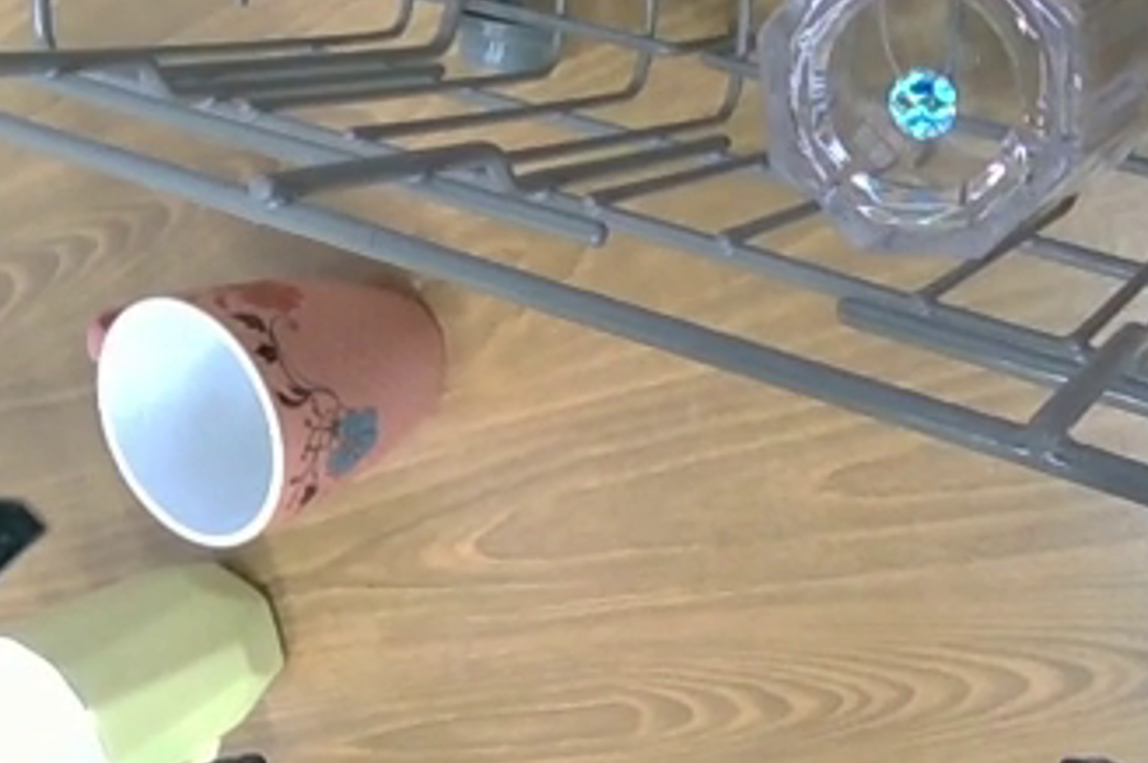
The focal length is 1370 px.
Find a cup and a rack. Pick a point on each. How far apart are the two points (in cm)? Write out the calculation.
Cup: at (278, 386), depth ≈ 41.9 cm
Rack: at (621, 64), depth ≈ 43.2 cm
Difference across the image ≈ 14.7 cm
Depth difference = 43.2 - 41.9 = 1.3 cm
Straight-line distance = √(difference across the image² + depth difference²) = √(14.7² + 1.3²) = 14.8 cm
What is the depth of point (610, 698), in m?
0.526
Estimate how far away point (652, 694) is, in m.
0.516
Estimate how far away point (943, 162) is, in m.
0.265
